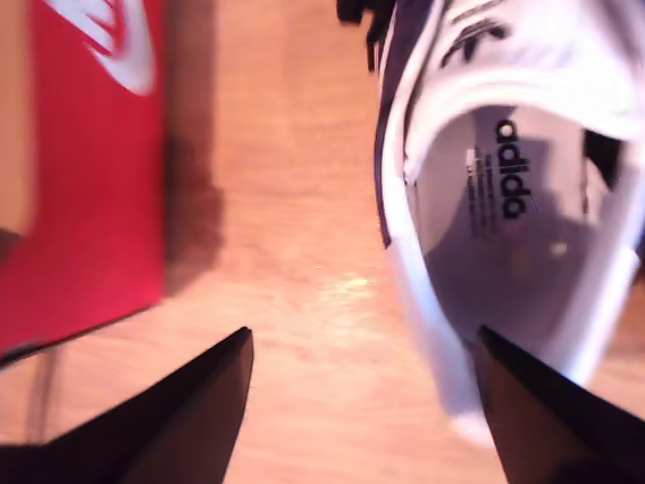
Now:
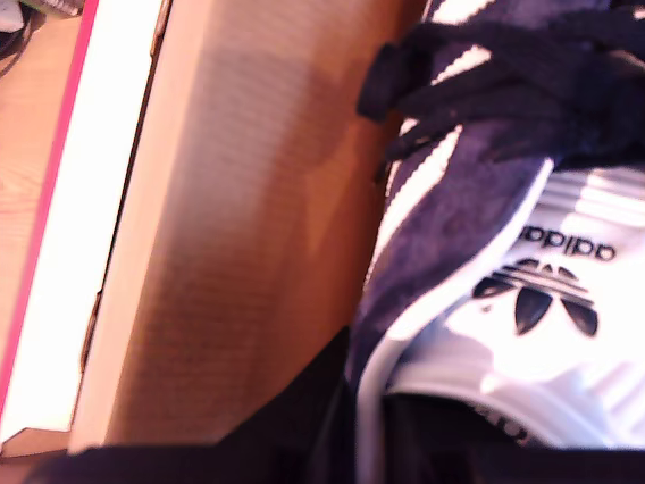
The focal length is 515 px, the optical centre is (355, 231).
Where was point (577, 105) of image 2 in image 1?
out of view
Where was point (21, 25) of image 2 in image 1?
out of view
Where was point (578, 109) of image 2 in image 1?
out of view
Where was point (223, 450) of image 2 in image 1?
on the gripper
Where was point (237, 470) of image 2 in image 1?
on the gripper
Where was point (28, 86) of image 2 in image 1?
out of view
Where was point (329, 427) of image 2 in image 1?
on the gripper
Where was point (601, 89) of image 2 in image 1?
out of view
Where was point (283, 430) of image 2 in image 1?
on the gripper
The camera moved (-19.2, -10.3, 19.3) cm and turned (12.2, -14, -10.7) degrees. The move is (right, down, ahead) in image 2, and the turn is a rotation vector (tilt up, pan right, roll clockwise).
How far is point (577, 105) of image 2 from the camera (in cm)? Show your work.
Match in image 1: out of view, so can't triangulate
Estimated depth: about 8.3 cm
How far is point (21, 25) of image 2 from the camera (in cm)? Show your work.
Match in image 1: out of view, so can't triangulate
Estimated depth: about 39.4 cm
